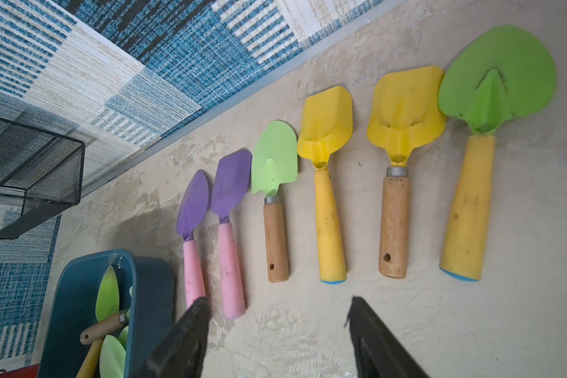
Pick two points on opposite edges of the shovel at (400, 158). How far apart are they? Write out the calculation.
Physical size ~ 18.6 cm
Edge pixels: (379, 271), (417, 69)
Size in pixels = sqrt((417 - 379)**2 + (271 - 69)**2) = 206 px
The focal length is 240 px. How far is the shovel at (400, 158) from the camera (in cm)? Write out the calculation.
Depth = focal length * physical size / size in pixels = 240 * 18.6 / 206 = 21.7 cm
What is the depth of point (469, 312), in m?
0.18
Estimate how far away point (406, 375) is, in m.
0.06
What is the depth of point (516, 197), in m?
0.18
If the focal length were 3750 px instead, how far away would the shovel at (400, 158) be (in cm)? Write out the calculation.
Depth = focal length * physical size / size in pixels = 3750 * 18.6 / 206 = 338.6 cm
